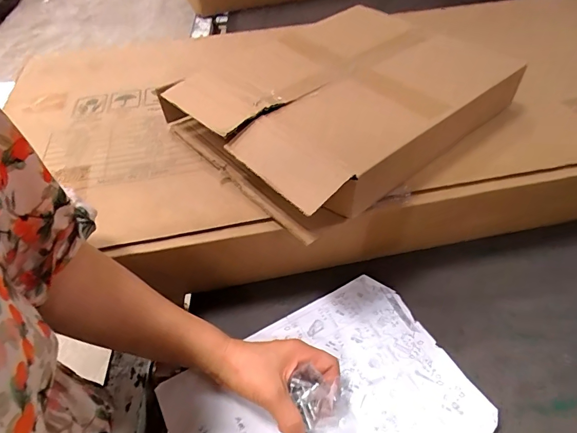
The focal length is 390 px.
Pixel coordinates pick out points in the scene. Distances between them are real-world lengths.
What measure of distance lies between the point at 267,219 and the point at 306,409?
0.638 ft

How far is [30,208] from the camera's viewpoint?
296 mm

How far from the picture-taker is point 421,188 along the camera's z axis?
439 millimetres

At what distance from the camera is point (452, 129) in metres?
0.428

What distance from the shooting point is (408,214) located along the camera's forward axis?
1.453 feet

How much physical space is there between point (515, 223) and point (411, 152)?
0.207m

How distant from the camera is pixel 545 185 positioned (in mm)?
436

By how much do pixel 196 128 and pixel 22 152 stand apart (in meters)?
0.290

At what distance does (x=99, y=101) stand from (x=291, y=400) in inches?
21.12

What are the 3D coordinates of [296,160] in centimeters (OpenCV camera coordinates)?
(0.9, -5.6, 39.0)

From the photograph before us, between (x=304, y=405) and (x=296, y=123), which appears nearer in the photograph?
(x=304, y=405)

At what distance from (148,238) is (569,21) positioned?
0.669 m

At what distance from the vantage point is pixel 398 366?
0.422 m

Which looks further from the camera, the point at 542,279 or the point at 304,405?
the point at 542,279

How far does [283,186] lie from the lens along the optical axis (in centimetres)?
37.2

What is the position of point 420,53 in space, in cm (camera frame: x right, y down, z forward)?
(18.2, -22.5, 53.5)

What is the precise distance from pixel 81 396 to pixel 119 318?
76 millimetres

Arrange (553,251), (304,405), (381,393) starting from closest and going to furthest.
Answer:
(304,405), (381,393), (553,251)

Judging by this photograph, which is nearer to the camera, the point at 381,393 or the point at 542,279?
the point at 381,393

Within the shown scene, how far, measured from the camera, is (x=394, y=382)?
16.19 inches

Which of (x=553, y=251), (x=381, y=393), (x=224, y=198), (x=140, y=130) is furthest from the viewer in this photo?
(x=140, y=130)

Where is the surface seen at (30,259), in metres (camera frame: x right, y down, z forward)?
(-0.210, 0.035, 0.317)

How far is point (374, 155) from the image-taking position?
0.372 metres
